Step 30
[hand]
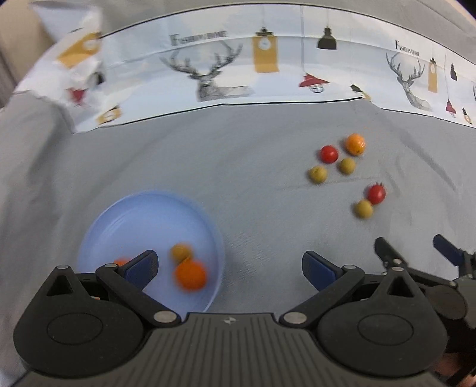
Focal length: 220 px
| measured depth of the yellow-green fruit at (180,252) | 0.25 m |
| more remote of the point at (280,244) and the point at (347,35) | The point at (347,35) |
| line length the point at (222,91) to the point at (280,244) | 0.35 m |
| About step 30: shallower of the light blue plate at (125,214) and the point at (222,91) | The light blue plate at (125,214) |
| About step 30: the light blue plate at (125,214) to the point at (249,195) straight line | 0.18 m |
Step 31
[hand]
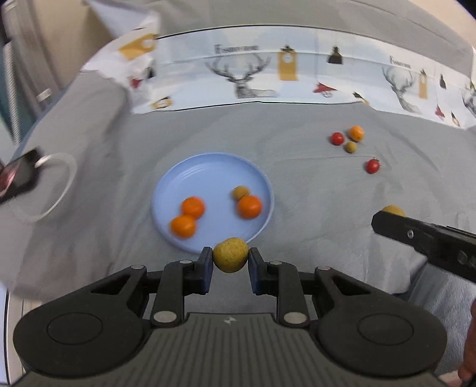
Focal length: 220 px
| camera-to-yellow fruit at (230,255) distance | 0.13 m |
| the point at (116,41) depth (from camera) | 0.42 m |
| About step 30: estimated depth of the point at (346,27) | 0.38 m |
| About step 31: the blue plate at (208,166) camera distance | 0.41 m |
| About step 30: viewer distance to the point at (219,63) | 0.47 m |
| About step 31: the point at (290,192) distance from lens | 0.39 m |
